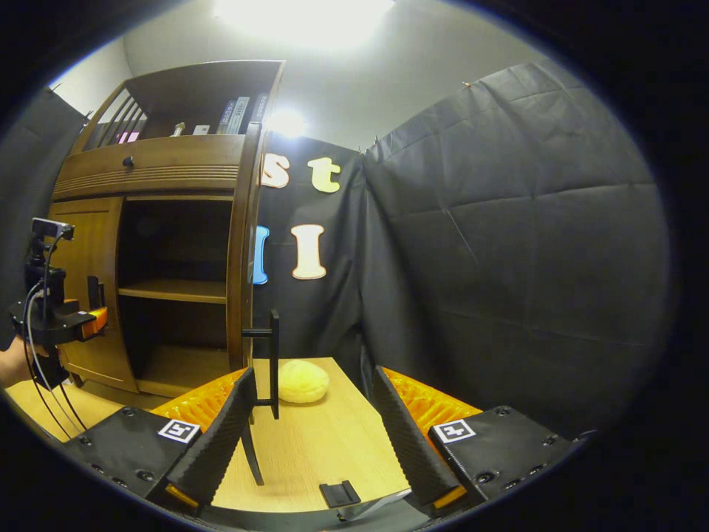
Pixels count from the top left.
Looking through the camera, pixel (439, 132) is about 30.3 inches away.
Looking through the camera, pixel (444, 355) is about 28.0 inches away.
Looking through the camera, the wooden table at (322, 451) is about 15.0 inches away.
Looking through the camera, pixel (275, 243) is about 46.9 inches away.
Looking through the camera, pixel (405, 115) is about 43.8 inches away.
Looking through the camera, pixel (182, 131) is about 19.9 inches away.
